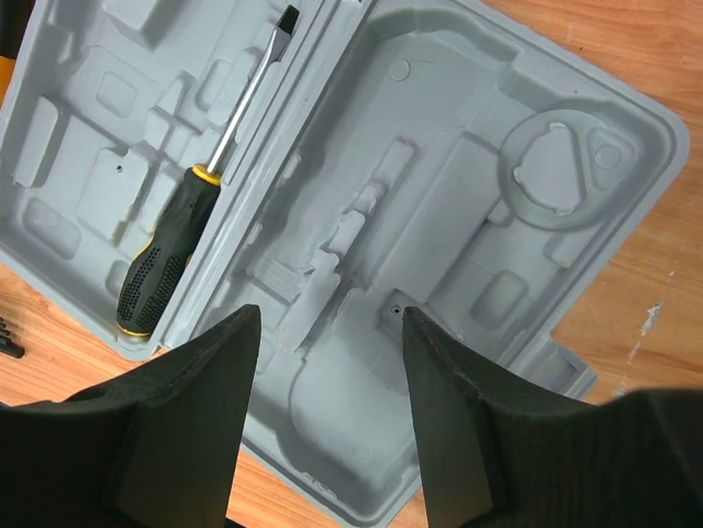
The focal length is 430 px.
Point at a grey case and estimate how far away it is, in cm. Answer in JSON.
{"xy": [433, 160], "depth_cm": 16.9}
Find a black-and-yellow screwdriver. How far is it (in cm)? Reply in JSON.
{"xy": [155, 274], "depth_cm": 18.4}
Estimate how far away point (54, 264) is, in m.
0.215
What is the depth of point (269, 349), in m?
0.201
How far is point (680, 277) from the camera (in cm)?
16.1
